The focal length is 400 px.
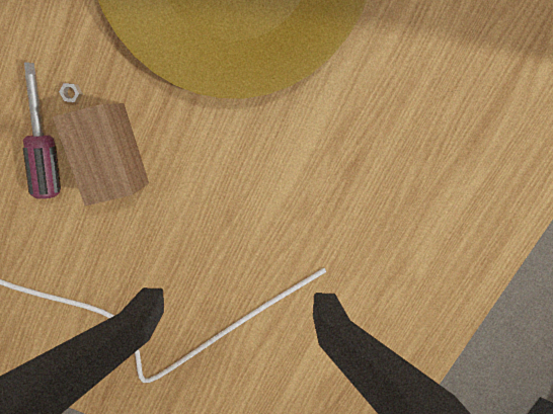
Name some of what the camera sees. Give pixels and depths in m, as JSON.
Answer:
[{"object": "block", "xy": [101, 152], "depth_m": 0.334}, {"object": "nut", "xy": [65, 92], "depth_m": 0.364}, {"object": "screwdriver", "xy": [38, 147], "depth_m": 0.356}]

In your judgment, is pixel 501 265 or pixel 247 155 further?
pixel 501 265

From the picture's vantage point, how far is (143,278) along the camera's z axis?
41.9 cm

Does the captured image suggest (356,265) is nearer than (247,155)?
No

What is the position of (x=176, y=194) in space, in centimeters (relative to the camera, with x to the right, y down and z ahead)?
(-10.0, -1.2, 39.6)

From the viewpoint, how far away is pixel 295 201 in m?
0.401

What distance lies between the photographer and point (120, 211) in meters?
0.399

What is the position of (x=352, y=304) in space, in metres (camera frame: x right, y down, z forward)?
(0.081, 0.104, 0.431)

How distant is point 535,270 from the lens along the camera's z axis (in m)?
1.345

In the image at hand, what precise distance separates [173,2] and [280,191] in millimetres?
197

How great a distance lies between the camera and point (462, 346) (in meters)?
0.447

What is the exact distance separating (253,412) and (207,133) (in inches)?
12.71

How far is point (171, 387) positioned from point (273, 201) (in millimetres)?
247

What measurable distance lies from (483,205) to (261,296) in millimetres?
243

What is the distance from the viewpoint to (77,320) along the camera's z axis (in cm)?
43.1

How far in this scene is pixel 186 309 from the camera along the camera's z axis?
42.9 cm

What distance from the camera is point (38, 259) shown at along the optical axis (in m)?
0.411
